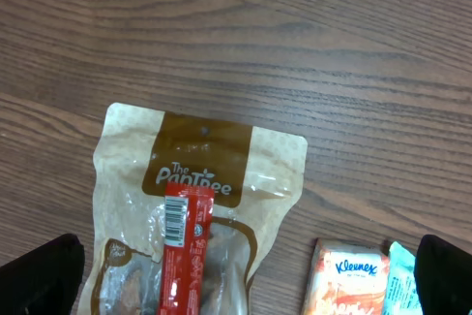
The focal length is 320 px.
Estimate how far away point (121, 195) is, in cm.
22.2
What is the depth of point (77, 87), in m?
0.241
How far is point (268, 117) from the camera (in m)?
0.246
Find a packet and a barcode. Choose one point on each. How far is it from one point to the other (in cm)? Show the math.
Packet: pixel (346, 287), depth ~ 22.3 cm
Barcode: pixel (177, 204), depth ~ 21.2 cm
Difference in the image plane ~ 13.3 cm
Depth difference = 22.3 - 21.2 = 1.1 cm
Straight-line distance = sqrt(difference in the image plane**2 + depth difference**2) = sqrt(13.3**2 + 1.1**2) = 13.3 cm
